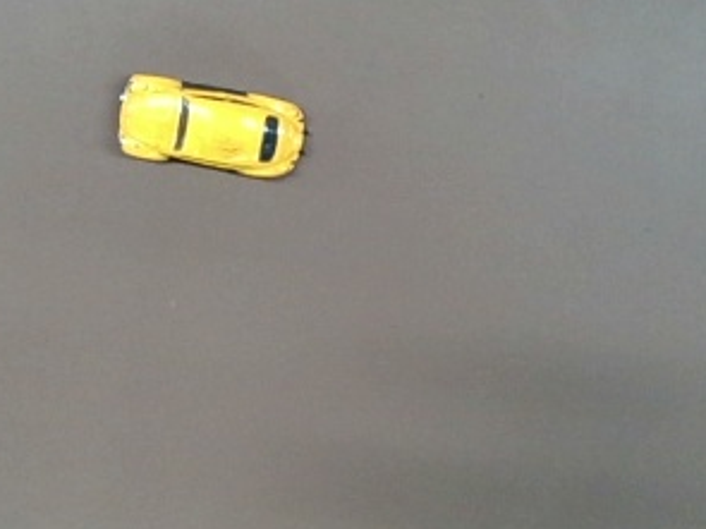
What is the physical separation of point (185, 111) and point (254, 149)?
4.4cm

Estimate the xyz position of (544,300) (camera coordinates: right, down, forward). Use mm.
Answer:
(113, 22, 586)

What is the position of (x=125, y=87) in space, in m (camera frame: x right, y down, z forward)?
(-0.134, -0.105, 0.534)

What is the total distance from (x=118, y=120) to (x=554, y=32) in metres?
0.257

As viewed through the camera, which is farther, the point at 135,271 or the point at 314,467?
the point at 314,467

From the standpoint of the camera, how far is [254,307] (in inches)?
22.34

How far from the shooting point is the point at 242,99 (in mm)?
521

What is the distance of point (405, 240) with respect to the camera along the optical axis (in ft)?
1.868

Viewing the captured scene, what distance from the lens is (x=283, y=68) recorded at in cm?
54.2

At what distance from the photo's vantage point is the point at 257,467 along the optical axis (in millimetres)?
587

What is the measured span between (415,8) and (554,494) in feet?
1.028

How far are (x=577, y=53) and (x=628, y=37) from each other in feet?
0.096

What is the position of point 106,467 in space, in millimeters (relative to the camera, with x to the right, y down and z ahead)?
(-158, 131, 577)

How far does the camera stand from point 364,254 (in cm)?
56.9

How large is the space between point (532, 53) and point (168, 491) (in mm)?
347

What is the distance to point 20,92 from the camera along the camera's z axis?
0.527 metres

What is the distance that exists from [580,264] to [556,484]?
0.464 feet

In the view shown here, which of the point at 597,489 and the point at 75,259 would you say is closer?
the point at 75,259

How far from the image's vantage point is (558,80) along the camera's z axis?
1.840 ft

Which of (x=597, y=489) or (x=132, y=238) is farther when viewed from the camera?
(x=597, y=489)

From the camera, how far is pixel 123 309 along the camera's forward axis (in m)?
0.559
